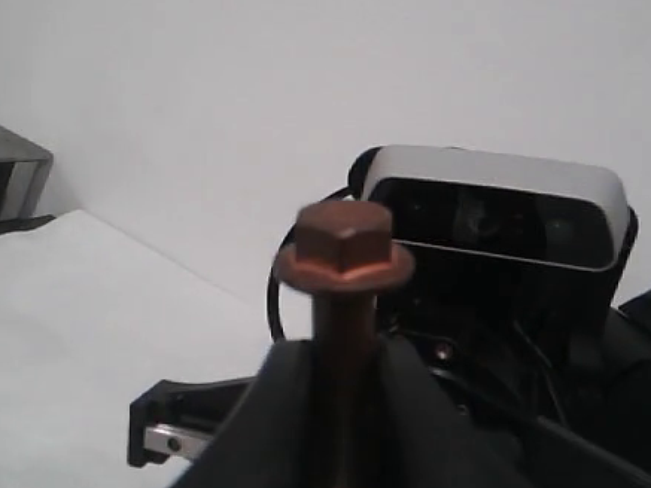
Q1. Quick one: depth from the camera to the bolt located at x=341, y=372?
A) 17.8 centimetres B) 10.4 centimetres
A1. B

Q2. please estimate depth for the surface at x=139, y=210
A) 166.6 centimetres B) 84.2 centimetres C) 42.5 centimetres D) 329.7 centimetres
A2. B

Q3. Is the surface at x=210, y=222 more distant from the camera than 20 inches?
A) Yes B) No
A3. A

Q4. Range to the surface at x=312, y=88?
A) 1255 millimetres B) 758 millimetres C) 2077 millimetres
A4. B

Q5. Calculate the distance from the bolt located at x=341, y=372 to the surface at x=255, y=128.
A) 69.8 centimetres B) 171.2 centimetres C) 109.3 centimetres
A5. A

